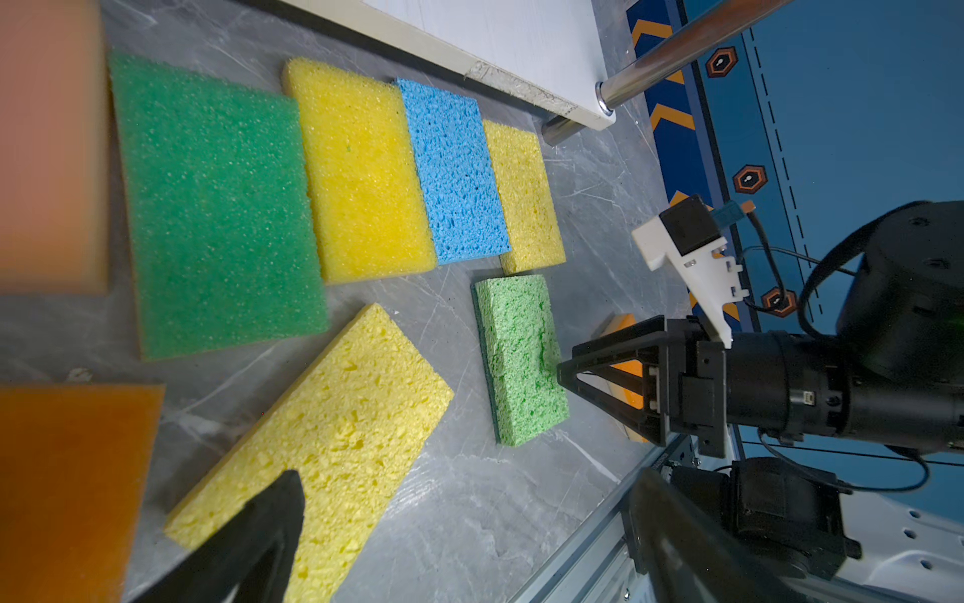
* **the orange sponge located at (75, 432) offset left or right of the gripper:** left 0.129 m
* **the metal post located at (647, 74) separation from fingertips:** 0.338 m
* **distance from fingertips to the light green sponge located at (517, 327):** 0.174 m
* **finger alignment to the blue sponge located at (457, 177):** left 0.006 m, up 0.049 m
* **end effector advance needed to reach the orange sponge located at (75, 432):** 0.021 m
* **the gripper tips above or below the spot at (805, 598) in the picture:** above
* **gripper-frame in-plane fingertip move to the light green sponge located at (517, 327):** right 0.040 m, down 0.050 m
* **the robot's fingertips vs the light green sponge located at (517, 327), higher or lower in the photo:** lower
